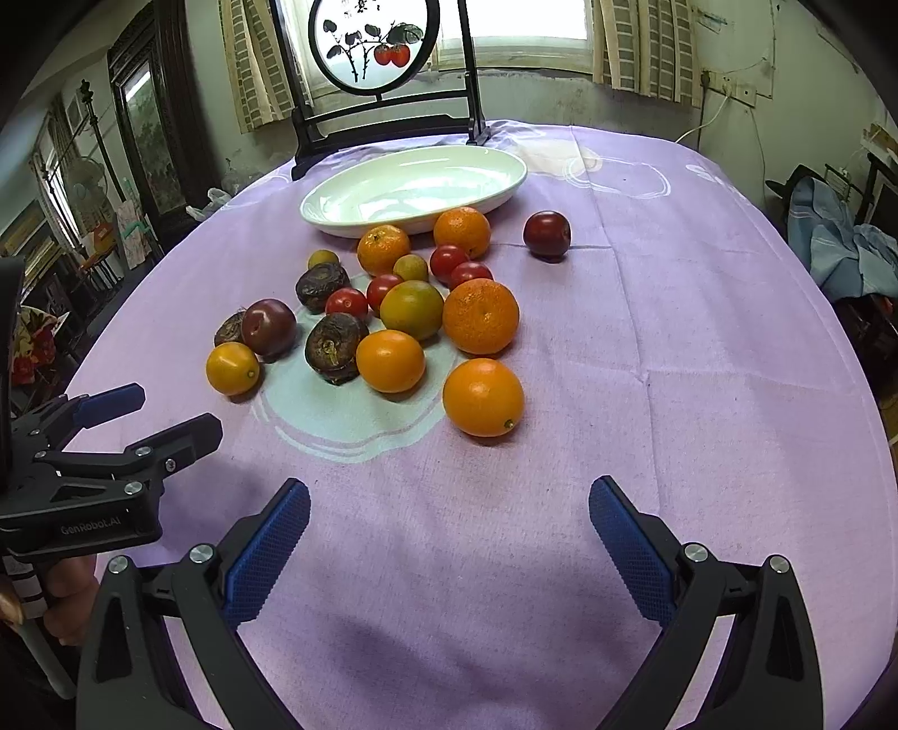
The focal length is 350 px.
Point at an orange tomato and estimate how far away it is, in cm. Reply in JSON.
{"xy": [391, 363], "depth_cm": 17.8}
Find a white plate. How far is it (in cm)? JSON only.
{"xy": [407, 188], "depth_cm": 37.7}
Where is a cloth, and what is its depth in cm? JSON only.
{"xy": [450, 586], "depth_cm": 12.9}
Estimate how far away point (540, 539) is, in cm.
13.6
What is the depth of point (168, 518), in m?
0.155
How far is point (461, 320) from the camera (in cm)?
18.8
